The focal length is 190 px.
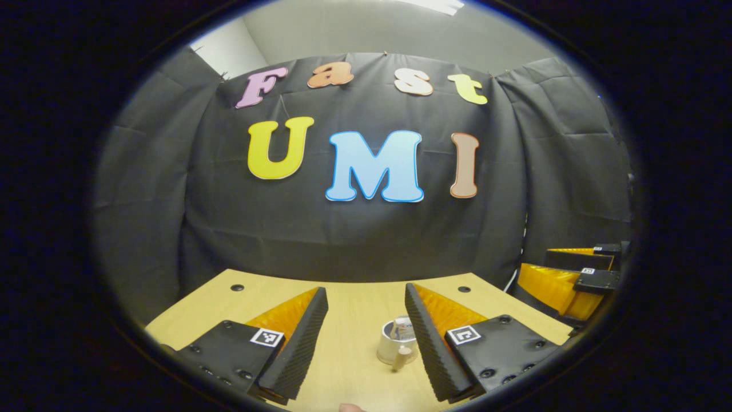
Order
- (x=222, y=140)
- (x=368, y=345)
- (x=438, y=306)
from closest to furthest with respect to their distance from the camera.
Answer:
1. (x=438, y=306)
2. (x=368, y=345)
3. (x=222, y=140)

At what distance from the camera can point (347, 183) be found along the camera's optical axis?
66.6 centimetres

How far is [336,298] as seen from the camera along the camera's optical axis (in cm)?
55.2

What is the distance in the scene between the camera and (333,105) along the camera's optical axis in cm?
63.6

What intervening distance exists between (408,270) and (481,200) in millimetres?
473

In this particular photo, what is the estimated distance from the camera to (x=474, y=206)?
0.703 meters

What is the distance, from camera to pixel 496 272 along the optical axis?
2.370ft

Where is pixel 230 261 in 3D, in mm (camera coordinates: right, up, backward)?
(-631, -261, -653)

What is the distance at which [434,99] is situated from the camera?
0.646 m

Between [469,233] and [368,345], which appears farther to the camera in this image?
[469,233]

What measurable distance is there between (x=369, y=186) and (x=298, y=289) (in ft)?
1.650

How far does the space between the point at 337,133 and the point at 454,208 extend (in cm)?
58.6

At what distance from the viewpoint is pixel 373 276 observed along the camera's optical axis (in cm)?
70.5

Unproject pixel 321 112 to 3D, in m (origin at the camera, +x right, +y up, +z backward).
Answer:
(-0.183, 0.464, -0.637)

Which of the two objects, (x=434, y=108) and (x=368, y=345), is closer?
(x=368, y=345)

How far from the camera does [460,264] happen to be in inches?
28.58

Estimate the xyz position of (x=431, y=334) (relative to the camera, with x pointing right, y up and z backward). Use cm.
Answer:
(3.4, -7.2, -7.0)

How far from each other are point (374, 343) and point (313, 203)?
560 mm

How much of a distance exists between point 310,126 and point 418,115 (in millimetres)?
455

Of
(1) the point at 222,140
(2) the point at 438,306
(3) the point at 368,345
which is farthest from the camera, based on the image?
(1) the point at 222,140

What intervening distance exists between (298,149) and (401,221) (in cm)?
51.3

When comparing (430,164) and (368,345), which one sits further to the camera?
(430,164)

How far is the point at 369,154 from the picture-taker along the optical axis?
0.664 metres
